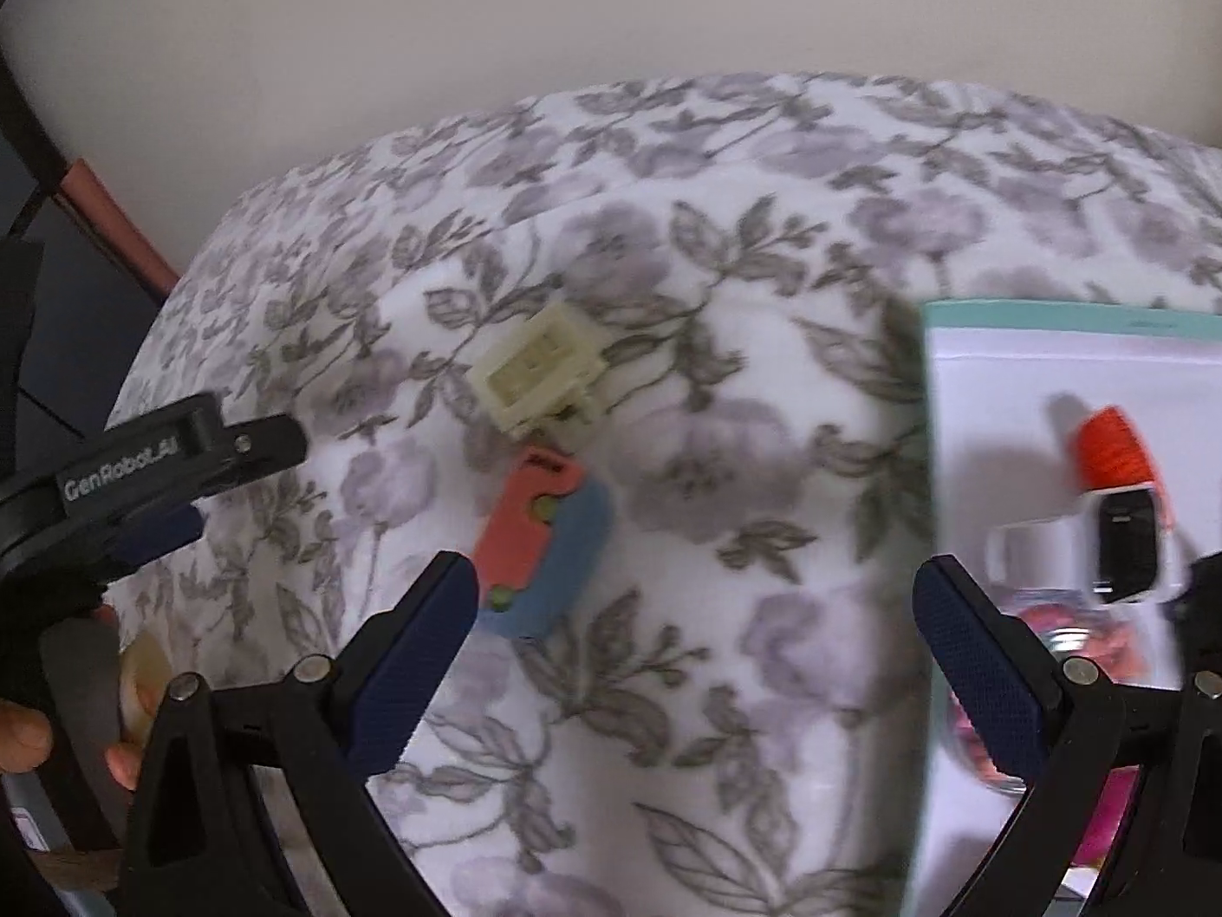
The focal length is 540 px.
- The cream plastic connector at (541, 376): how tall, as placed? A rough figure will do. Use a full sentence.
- In this pose, the height of the cream plastic connector at (541, 376) is 27 mm.
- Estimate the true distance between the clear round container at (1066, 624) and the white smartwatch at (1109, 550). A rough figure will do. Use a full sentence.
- Going straight from the clear round container at (1066, 624) to the white smartwatch at (1109, 550) covers 29 mm.
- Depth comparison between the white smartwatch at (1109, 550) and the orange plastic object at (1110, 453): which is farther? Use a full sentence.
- In terms of distance to the camera, between the white smartwatch at (1109, 550) and the orange plastic object at (1110, 453) the larger belongs to the orange plastic object.
